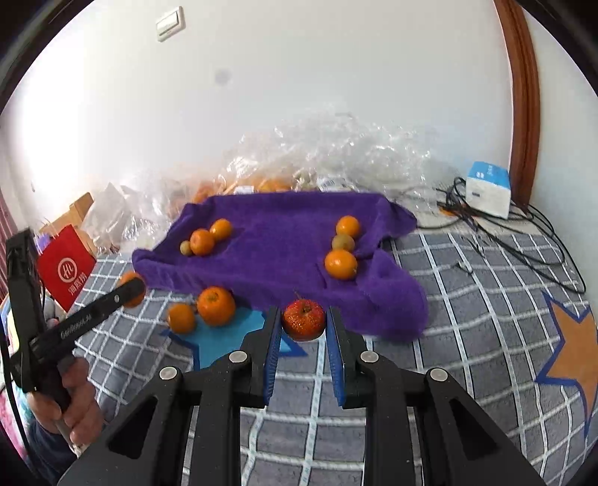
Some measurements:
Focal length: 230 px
So which is further, the small red fruit @ x=304, y=319 or the spot at x=229, y=255? Tell me briefly. The spot at x=229, y=255 is more distant.
So which is further, the grey checked cover @ x=467, y=283 or the purple towel @ x=284, y=238? Tell me briefly. The purple towel is more distant.
So which is further, the spot at x=467, y=137 or the spot at x=481, y=208? Tell me briefly. The spot at x=467, y=137 is more distant.
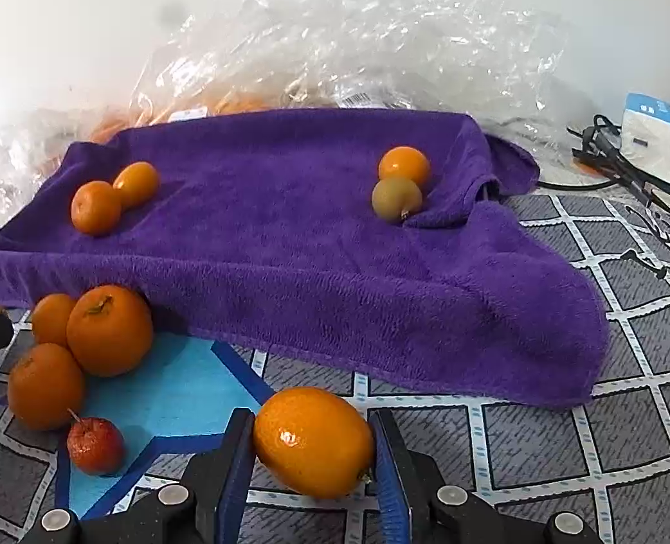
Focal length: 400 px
So which is further, the purple towel @ x=273, y=241 or the little red fruit @ x=94, y=446? Tell me briefly. The purple towel is more distant.
So which is further, the spot at x=415, y=302 or the oval orange fruit @ x=314, y=440? Tell me briefly. The spot at x=415, y=302 is more distant.
So which is further, the spot at x=504, y=243 or the spot at x=549, y=349? Tell me briefly. The spot at x=504, y=243 is more distant.
